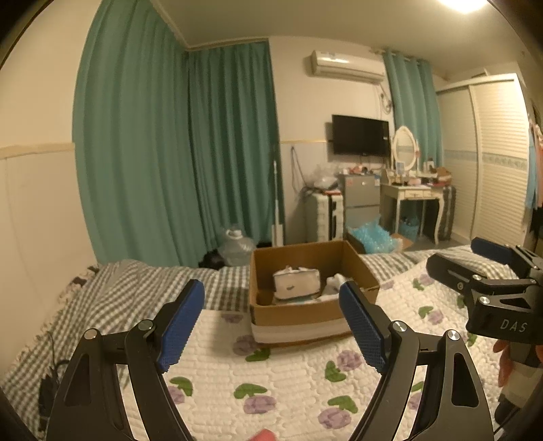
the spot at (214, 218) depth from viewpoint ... 2.2 m.
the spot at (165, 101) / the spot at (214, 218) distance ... 1.3 m.
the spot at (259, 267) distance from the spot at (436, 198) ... 2.4 m.
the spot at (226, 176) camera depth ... 2.2 m.
